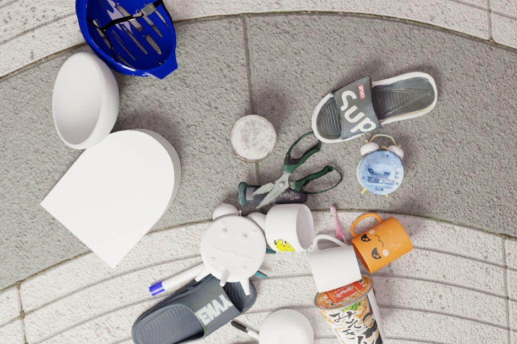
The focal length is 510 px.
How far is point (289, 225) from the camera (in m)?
0.956
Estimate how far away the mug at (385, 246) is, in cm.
101.7
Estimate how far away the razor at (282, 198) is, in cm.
100.8
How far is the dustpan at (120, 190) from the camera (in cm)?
100.5
